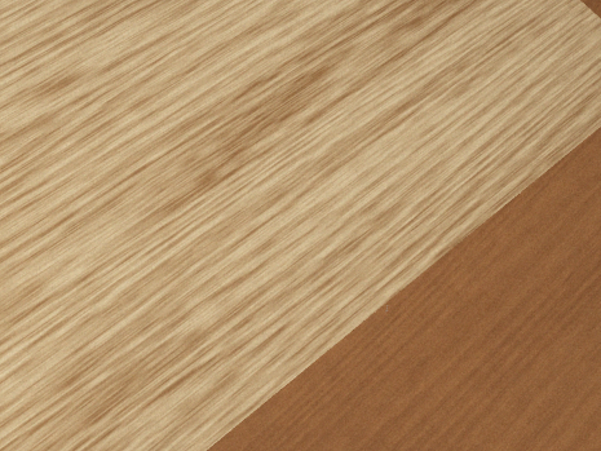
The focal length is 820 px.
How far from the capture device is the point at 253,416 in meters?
0.201

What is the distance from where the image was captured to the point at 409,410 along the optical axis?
8.21 inches

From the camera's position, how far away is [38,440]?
0.190 meters

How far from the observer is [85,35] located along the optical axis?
23.8 cm

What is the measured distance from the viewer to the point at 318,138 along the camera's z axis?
237 millimetres

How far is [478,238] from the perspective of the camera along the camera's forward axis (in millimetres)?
232

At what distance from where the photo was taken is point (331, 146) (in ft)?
0.776

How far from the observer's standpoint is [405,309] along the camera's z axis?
0.220 m
